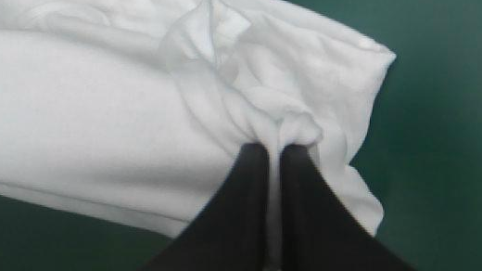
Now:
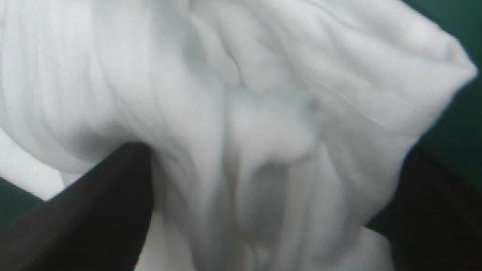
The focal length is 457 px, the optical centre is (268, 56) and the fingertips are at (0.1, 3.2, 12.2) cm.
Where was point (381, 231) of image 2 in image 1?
[357, 167]
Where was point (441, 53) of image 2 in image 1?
[378, 49]
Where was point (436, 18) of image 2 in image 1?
[371, 35]
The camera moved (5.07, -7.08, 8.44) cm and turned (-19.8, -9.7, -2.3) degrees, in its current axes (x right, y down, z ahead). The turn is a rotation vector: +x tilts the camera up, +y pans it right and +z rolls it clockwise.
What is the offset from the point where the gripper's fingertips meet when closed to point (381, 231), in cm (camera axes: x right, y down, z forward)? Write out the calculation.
In image 1: (357, 167)
Lens distortion: small
Corrected for the turn = (357, 167) rotated by (19.8, 9.7, 2.3) degrees = (437, 13)
Shift in y = 13 − 231 = -218 px
Pixels from centre = 13 − 56 = -43 px
Depth = (focal length × move down − pixels from centre × move ahead) ÷ shift = (457 × (-7.08) − (-43) × 8.44) ÷ (-218) = (-3235.56 − (-362.92)) ÷ (-218) = -2872.64 ÷ (-218) = 13.2 cm
Right of the camera = (x − centre x) × depth ÷ focal length = (381 − 268) × 13.2 ÷ 457 = 3.3 cm
Down from the camera = (y − centre y) × depth ÷ focal length = (231 − 56) × 13.2 ÷ 457 = 5.1 cm
From the fingertips = (right, down, depth) − fingertips = (3.3, 5.1, 13.2) − (0.1, 3.2, 12.2) = (3.2, 1.9, 1.0) cm
Would the fingertips close on that exact spot? no
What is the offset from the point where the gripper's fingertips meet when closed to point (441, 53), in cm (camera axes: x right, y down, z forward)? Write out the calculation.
In image 1: (378, 49)
Lens distortion: small
Corrected for the turn = (378, 49) rotated by (19.8, 9.7, 2.3) degrees = (480, -116)
Shift in y = -116 − 53 = -169 px
Pixels from centre = -116 − 56 = -172 px
Depth = (focal length × move down − pixels from centre × move ahead) ÷ shift = (457 × (-7.08) − (-172) × 8.44) ÷ (-169) = (-3235.56 − (-1451.68)) ÷ (-169) = -1783.88 ÷ (-169) = 10.6 cm
Right of the camera = (x − centre x) × depth ÷ focal length = (441 − 268) × 10.6 ÷ 457 = 4.0 cm
Down from the camera = (y − centre y) × depth ÷ focal length = (53 − 56) × 10.6 ÷ 457 = -0.1 cm
From the fingertips = (right, down, depth) − fingertips = (4.0, -0.1, 10.6) − (0.1, 3.2, 12.2) = (3.9, -3.3, -1.6) cm
Would the fingertips close on that exact spot? no
